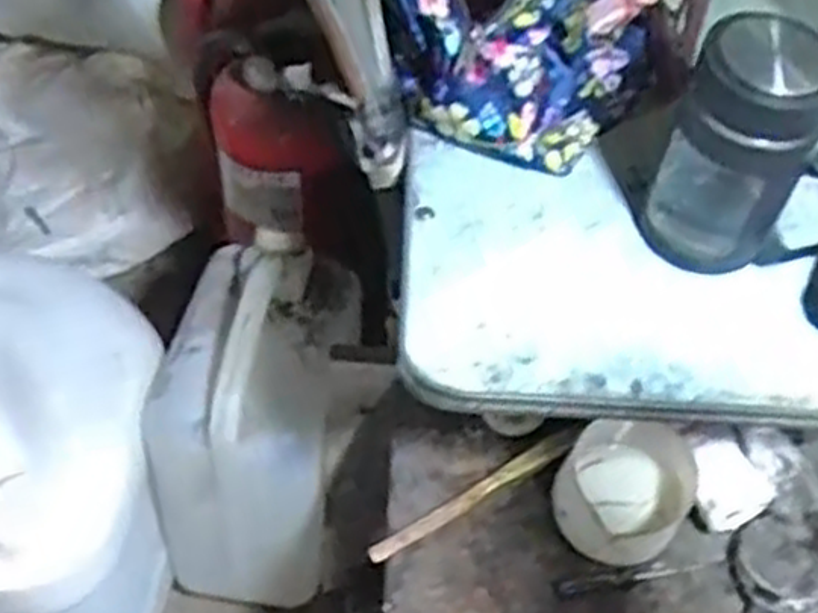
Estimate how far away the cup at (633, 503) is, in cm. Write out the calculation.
Edges: (621, 419), (621, 568)
Real size ≈ 10.2 cm
Size in pixels = 568 - 419 = 149 px
Focal length ≈ 1070 px
Distance = focal length · real size / size in pixels = 1070 · 10.2 / 149 = 73.2 cm
